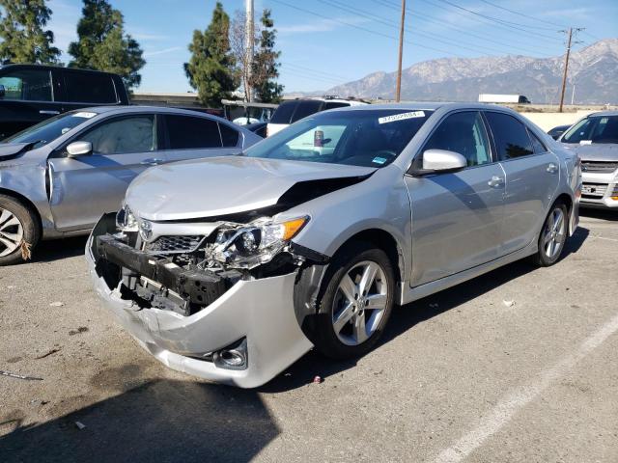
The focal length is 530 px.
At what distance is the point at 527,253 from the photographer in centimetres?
509

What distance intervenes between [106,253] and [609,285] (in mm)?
4526

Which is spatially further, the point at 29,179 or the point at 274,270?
the point at 29,179

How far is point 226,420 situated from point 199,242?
0.95 meters

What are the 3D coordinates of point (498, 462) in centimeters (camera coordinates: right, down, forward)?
(88, 107, 247)

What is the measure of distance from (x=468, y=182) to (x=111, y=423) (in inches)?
116

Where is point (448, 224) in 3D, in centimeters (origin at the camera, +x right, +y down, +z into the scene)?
(101, -5, 388)

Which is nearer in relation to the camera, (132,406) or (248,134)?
(132,406)

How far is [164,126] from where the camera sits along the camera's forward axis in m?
6.27

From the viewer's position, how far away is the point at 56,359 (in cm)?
344

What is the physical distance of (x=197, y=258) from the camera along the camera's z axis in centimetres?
292

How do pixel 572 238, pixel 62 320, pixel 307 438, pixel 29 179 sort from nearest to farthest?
pixel 307 438, pixel 62 320, pixel 29 179, pixel 572 238

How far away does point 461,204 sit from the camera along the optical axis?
3975mm

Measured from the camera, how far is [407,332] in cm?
392

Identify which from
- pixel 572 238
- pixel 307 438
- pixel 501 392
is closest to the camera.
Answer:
pixel 307 438

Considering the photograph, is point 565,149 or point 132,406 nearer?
point 132,406

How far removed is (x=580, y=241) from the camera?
689 cm

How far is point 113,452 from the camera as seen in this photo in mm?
2498

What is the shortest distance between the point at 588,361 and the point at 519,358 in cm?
45

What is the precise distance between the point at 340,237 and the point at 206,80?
3703 centimetres

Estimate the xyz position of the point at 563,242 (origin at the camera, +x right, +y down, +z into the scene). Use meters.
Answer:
(2.74, 0.12, 5.75)

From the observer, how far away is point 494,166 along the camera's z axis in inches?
175

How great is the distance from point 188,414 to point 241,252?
90cm
